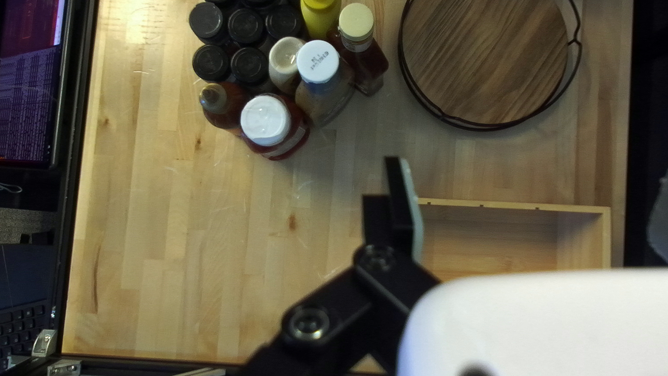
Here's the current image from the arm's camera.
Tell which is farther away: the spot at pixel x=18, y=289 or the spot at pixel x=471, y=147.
The spot at pixel x=18, y=289 is more distant.

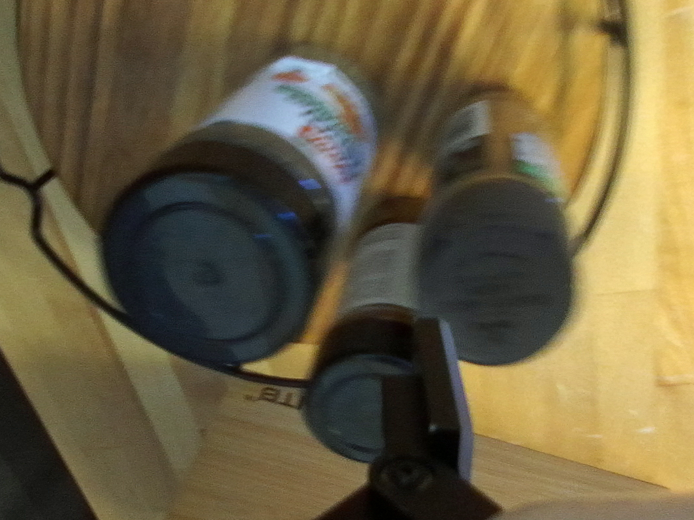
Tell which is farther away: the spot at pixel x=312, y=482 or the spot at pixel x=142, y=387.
The spot at pixel x=142, y=387 is more distant.

